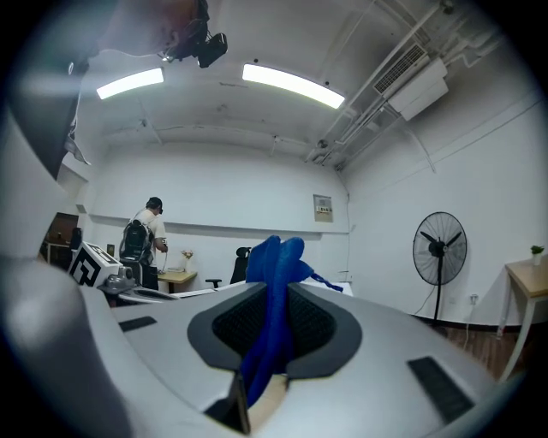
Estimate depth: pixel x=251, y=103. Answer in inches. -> I'd estimate 64.9in.
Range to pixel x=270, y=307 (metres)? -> Around 0.103m.
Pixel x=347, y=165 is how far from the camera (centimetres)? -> The depth is 271.5cm.
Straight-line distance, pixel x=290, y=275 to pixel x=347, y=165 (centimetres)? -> About 336.0cm.
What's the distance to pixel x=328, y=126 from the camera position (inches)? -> Approximately 78.2in.
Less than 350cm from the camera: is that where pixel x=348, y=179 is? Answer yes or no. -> Yes
